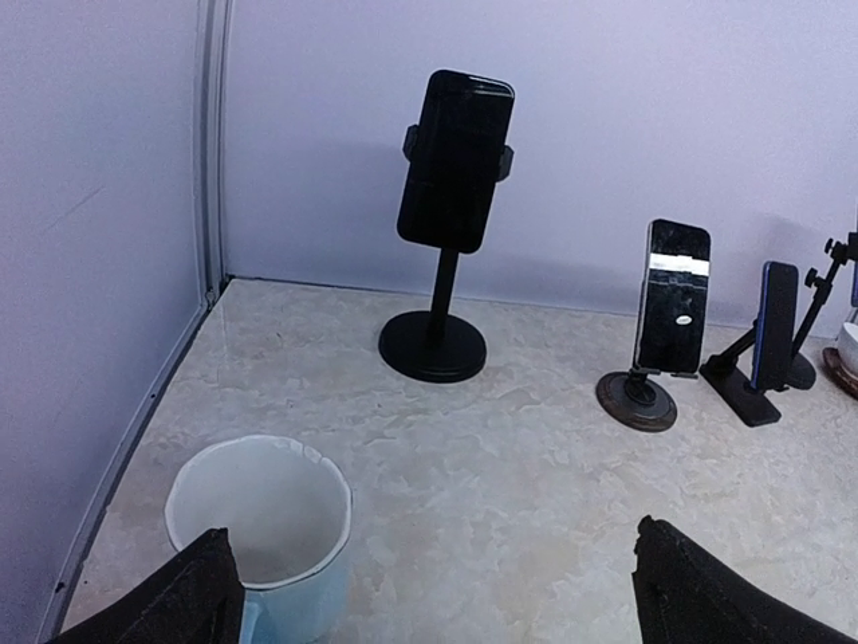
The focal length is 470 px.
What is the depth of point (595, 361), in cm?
52.4
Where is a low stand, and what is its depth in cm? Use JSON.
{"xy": [633, 399], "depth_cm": 45.3}
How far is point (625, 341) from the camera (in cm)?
57.8
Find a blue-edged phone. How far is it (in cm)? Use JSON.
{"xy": [775, 318], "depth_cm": 43.7}
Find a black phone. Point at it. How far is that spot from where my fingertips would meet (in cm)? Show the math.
Where the fingertips would meet: at (436, 557), depth ≈ 9.4 cm
Black phone: at (457, 153), depth ≈ 35.8 cm
Forward = object depth - fingertip depth = 35.8 - 9.4 = 26.4 cm
Right of the fingertips ≈ 2.0 cm
Down from the fingertips ≈ -18.4 cm
Straight-line distance = √(forward² + right² + down²) = √(26.4² + 2.0² + (-18.4)²) = 32.2 cm
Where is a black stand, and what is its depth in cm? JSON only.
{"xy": [721, 374], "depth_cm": 52.4}
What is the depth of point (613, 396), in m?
0.46
